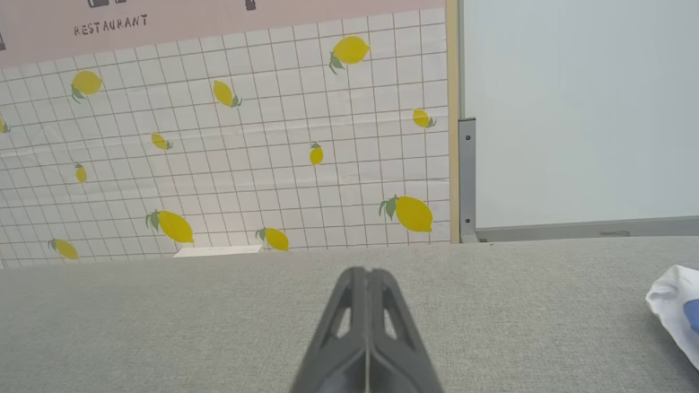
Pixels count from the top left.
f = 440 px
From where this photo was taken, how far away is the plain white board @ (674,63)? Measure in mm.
972 mm.
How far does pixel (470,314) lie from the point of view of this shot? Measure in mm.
Somewhere near 352 mm.
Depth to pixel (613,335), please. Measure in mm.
About 311 mm.
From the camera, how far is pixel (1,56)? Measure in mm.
It's about 1011 mm away.
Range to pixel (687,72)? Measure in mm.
Its depth is about 973 mm.
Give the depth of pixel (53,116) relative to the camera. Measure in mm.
It's roughly 1044 mm from the lens.
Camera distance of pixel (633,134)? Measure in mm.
It's 1032 mm away.
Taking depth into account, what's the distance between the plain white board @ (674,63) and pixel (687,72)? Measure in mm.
Looks like 37 mm.
